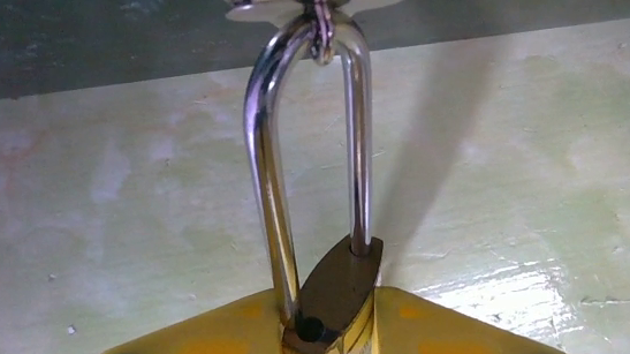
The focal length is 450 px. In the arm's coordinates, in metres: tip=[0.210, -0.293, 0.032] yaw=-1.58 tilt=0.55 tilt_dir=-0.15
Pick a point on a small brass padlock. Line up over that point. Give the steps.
Small brass padlock: at (343, 291)
Spot straight below the gripper: (331, 284)
Offset right in the image ≈ 0.002 m
Offset up in the image ≈ 0.000 m
Image right, in the arm's axes = (cos(yaw), sin(yaw)) = (cos(-1.58), sin(-1.58)) = (-0.009, -1.000)
Image up, in the arm's axes = (-sin(yaw), cos(yaw)) = (1.000, -0.009)
Move = offset right × image right + offset up × image up = 0.002 × (-0.009, -1.000) + 0.000 × (1.000, -0.009) = (0.000, -0.002) m
Goal = tip + move = (0.210, -0.293) + (0.000, -0.002) = (0.210, -0.295) m
Distance to move = √(0.000² + (-0.002)²) = 0.002 m
Lined up before moving (within 0.02 m)? 0.002 < 0.02, so yes
